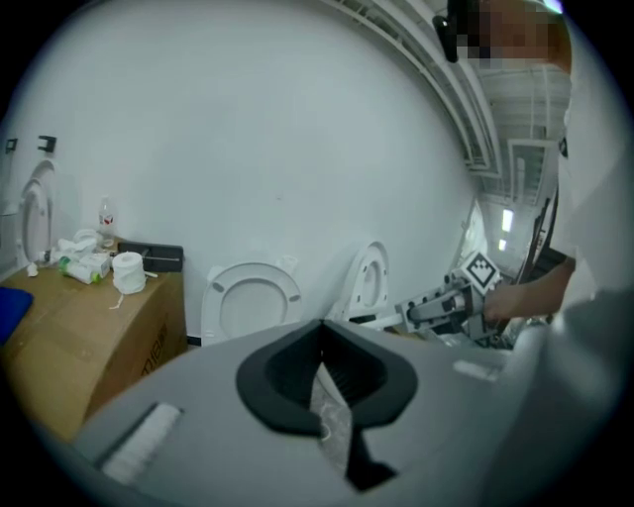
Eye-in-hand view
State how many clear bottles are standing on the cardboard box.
One bottle

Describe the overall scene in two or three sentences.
A fisheye view shows a white-walled room with several white toilet seats set along the wall and a cardboard box on the left holding a bottle, a white roll and other small items. On the right, a person in a light top holds a device with a black-and-white square marker. Dark gripper parts and a grey surface fill the foreground.

Tell me how far it is between the point at x=261, y=201 and the raised seat at x=251, y=298. Report lengths in inches. Format: JSON
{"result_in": 18.1}

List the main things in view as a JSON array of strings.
["toilet seats", "cardboard box", "plastic bottle", "white roll", "blue object", "person", "handheld device with a square marker", "black gripper", "white wall"]

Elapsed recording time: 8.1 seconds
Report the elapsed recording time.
The elapsed recording time is 8.1 seconds.

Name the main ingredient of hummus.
Chickpeas

